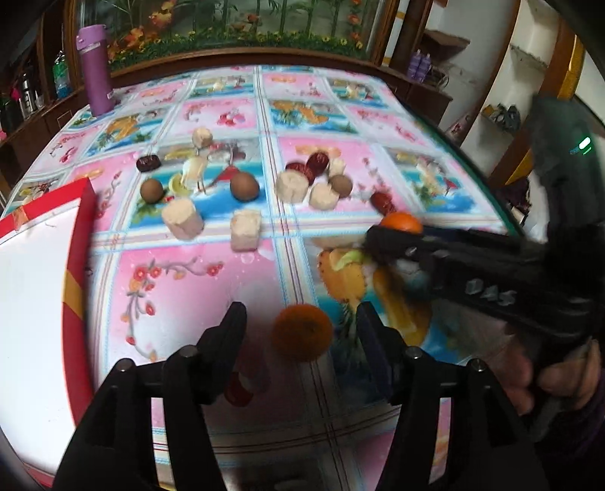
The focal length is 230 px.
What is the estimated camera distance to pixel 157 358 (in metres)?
0.108

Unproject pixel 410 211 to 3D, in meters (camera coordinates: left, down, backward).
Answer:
(-0.114, -0.039, -0.218)

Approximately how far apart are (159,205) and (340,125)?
10.42 inches

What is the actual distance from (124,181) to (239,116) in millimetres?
179

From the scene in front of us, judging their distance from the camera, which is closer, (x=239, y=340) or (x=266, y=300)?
(x=239, y=340)

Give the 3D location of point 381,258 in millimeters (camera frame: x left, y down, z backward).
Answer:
(-64, 8, -175)

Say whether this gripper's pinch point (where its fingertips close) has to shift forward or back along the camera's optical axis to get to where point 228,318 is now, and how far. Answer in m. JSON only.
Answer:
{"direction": "back", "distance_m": 0.032}

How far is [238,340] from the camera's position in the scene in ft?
0.315

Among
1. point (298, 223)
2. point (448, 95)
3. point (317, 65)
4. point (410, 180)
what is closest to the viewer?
point (298, 223)

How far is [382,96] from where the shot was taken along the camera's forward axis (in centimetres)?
44.1

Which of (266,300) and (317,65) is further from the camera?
(317,65)

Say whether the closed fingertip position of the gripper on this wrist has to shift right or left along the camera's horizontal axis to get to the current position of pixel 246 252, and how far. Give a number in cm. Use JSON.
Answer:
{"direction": "left", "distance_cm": 3.7}

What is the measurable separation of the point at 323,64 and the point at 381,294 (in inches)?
52.13

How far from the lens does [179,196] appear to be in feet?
0.599

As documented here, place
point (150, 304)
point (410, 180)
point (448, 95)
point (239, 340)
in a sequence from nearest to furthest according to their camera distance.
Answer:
point (239, 340)
point (150, 304)
point (410, 180)
point (448, 95)

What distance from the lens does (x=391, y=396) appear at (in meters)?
0.061

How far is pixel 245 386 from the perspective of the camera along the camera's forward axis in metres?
0.110

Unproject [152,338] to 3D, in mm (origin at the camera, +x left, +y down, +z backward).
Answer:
(90, 55, -115)

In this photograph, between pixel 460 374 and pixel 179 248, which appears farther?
pixel 179 248

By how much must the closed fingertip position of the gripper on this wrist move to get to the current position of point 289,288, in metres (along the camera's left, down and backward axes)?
(0.007, -0.009, -0.020)

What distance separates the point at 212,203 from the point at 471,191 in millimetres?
356

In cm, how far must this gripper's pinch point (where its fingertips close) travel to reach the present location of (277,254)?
4.8

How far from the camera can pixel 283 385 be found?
114 mm

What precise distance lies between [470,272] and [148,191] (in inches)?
8.63

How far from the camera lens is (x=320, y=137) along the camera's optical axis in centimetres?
27.2

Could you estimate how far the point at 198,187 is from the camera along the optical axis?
0.193 meters

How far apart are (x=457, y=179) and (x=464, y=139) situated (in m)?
1.123
